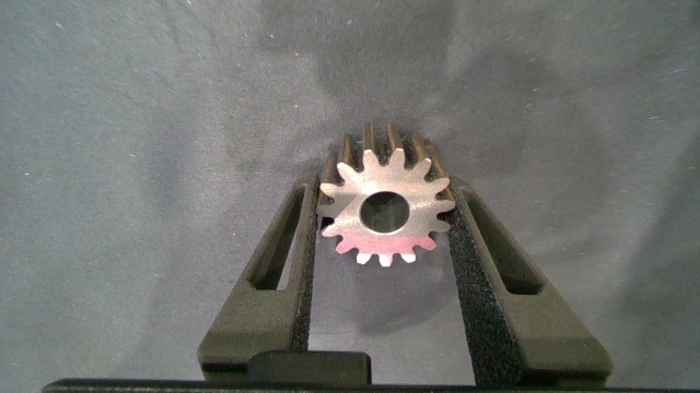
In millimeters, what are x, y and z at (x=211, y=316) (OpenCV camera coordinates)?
(-67, 59, 172)

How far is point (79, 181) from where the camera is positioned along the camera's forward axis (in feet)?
0.449

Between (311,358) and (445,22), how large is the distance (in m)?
0.102

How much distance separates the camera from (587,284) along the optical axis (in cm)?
16.0

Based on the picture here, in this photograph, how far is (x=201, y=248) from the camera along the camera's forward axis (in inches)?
5.99

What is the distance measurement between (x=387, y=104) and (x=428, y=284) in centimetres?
8.5

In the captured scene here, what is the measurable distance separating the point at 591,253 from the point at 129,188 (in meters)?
0.193

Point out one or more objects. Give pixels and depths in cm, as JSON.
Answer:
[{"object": "smaller gear", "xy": [382, 214], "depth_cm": 12.1}]

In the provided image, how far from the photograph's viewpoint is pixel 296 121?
125mm

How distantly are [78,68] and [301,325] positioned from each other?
0.114 meters

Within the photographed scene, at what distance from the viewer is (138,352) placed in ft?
0.610

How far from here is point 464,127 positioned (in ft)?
0.410

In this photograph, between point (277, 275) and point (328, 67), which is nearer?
point (277, 275)

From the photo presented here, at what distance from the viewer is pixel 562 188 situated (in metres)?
0.136

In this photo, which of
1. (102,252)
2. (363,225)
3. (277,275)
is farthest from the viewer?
(102,252)

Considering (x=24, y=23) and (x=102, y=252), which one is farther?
(x=102, y=252)

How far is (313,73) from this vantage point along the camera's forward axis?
0.383ft

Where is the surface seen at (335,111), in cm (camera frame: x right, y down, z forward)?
(-0.5, -2.9, 12.3)
